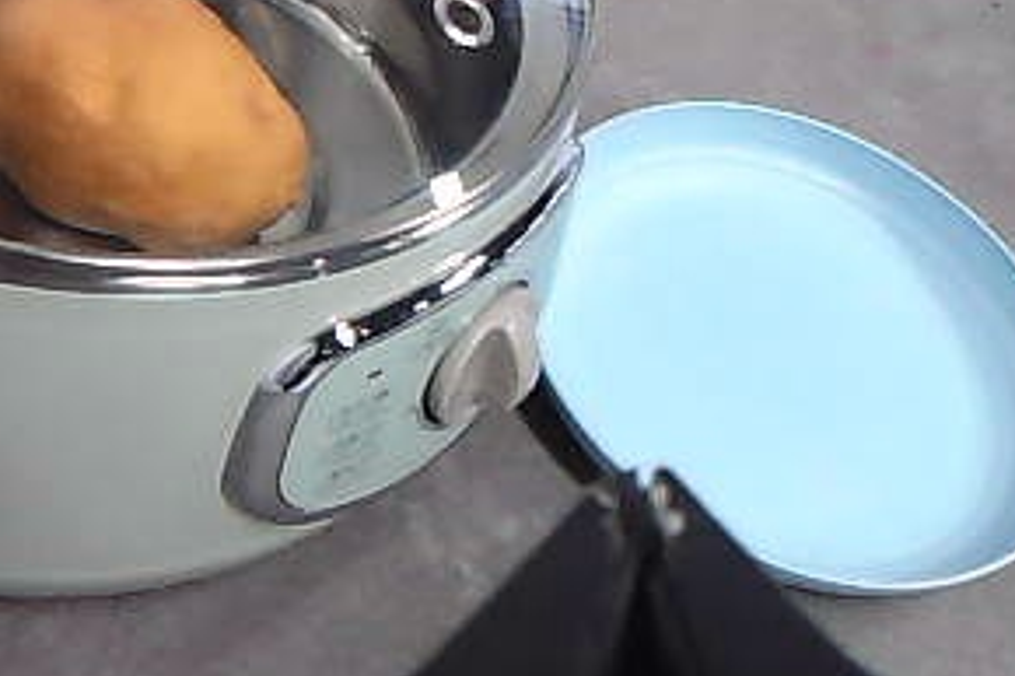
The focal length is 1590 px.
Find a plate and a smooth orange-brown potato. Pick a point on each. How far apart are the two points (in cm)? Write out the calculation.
Plate: pixel (789, 323), depth ≈ 53.8 cm
Smooth orange-brown potato: pixel (110, 92), depth ≈ 37.7 cm
Offset in the image plane ≈ 18.9 cm
Depth offset = 53.8 - 37.7 = 16.1 cm
Total distance = sqrt(offset in the image plane^2 + depth offset^2) = sqrt(18.9^2 + 16.1^2) = 24.8 cm
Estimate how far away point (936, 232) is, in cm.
58.4
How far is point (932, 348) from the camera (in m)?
0.551
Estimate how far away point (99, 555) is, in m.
0.358
